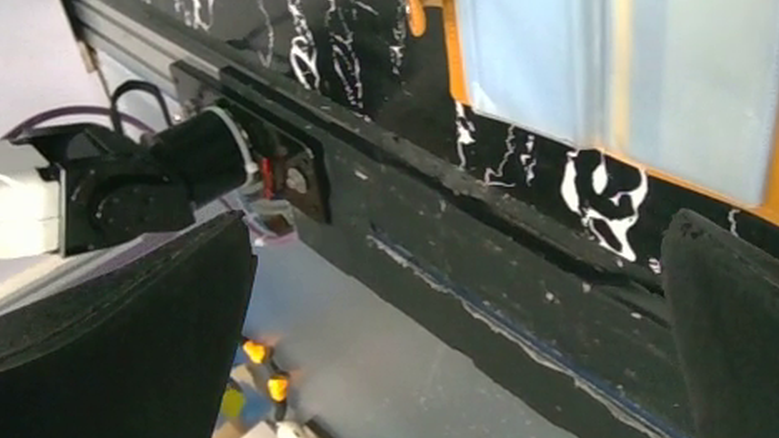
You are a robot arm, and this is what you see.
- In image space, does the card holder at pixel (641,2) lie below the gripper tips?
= no
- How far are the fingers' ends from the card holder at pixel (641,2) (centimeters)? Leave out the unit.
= 12.0
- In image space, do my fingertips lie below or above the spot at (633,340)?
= above
